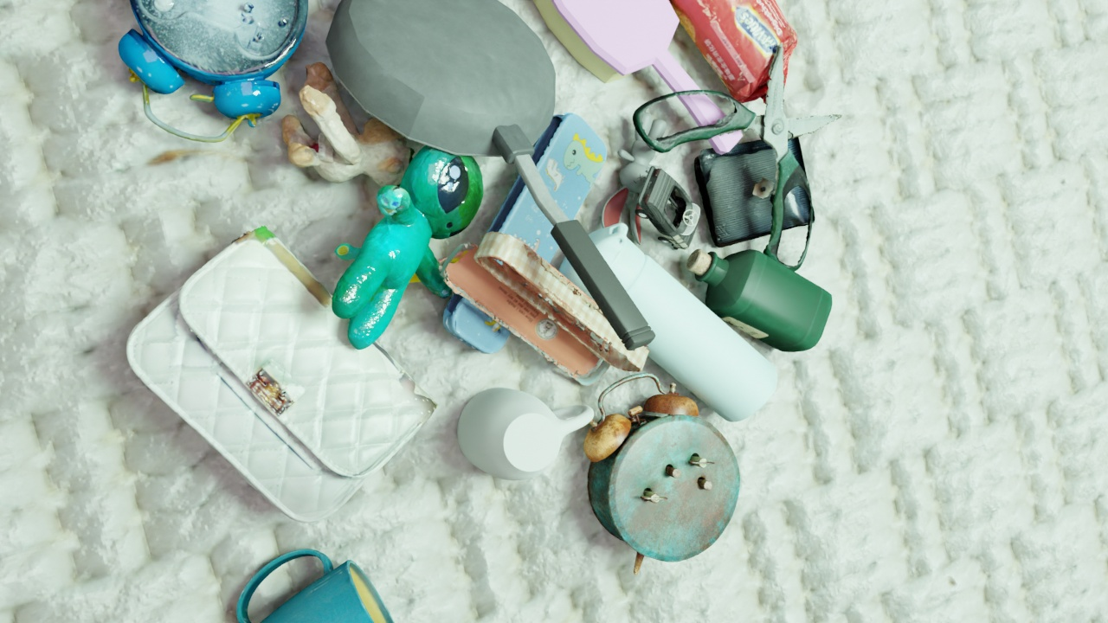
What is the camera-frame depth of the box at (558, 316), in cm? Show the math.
Edges: (464, 245), (630, 371)
Physical size parallel to the image plane ~ 16.3 cm
Size in pixels = sqrt((630 - 464)**2 + (371 - 245)**2) = 208 px
Focal length ~ 790 px
Distance from the camera = focal length * physical size / size in pixels = 790 * 16.3 / 208 = 61.9 cm
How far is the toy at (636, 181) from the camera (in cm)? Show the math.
Edges: (659, 119), (632, 238)
Physical size parallel to the image plane ~ 10.7 cm
Size in pixels = sqrt((659 - 632)**2 + (238 - 119)**2) = 122 px
Distance from the camera = focal length * physical size / size in pixels = 790 * 10.7 / 122 = 69.3 cm
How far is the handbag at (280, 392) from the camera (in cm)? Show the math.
Edges: (188, 279), (374, 472)
Physical size parallel to the image plane ~ 19.4 cm
Size in pixels = sqrt((374 - 188)**2 + (472 - 279)**2) = 268 px
Distance from the camera = focal length * physical size / size in pixels = 790 * 19.4 / 268 = 57.2 cm
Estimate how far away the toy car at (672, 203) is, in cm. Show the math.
Edges: (644, 180), (692, 237)
Physical size parallel to the image plane ~ 6.4 cm
Size in pixels = sqrt((692 - 644)**2 + (237 - 180)**2) = 75 px
Distance from the camera = focal length * physical size / size in pixels = 790 * 6.4 / 75 = 67.4 cm
